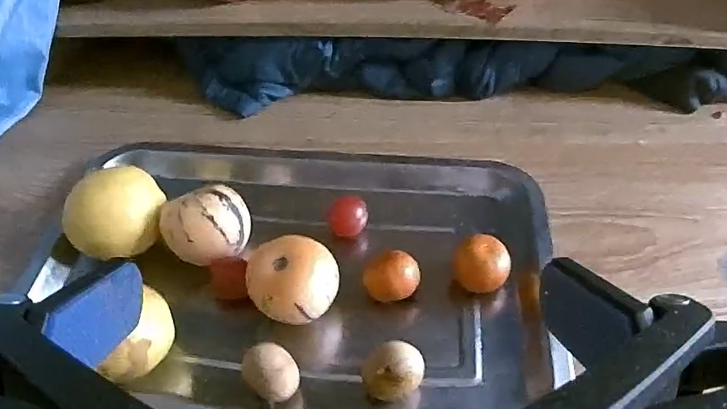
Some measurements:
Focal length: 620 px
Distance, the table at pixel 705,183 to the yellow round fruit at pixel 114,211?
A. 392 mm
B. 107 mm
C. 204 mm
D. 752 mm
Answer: A
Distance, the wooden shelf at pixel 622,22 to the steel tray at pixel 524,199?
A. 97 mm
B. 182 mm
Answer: B
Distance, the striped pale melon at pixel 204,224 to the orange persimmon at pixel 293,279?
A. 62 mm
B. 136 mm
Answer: A
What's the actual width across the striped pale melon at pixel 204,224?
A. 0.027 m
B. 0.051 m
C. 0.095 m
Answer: B
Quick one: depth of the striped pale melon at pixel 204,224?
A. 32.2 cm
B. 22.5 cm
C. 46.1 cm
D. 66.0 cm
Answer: A
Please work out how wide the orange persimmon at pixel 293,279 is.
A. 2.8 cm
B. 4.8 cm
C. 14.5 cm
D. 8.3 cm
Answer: B
